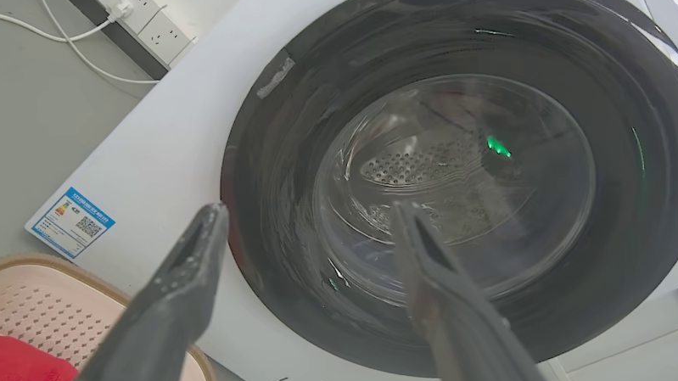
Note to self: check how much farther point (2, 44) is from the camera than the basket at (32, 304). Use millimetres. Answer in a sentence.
Point (2, 44) sits 307 mm further back.

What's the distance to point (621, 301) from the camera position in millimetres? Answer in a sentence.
It's roughly 489 mm from the lens.

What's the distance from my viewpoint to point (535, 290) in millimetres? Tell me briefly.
Estimated at 528 mm.

